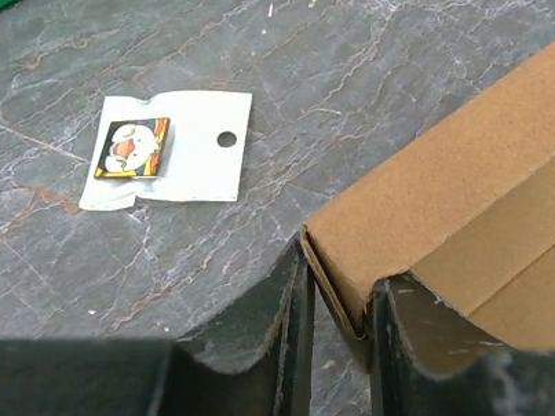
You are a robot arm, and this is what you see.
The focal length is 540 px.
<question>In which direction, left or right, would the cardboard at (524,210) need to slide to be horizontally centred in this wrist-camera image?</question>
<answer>left</answer>
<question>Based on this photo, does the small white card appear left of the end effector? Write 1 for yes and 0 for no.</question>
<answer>1</answer>
